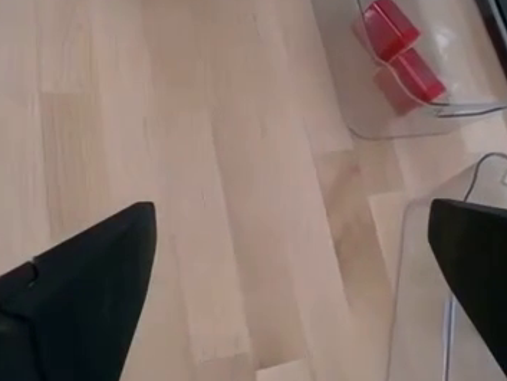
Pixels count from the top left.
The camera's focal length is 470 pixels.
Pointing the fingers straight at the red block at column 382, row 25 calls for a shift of 0.12 m to the right and 0.00 m up.
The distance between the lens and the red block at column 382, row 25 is 0.48 m.
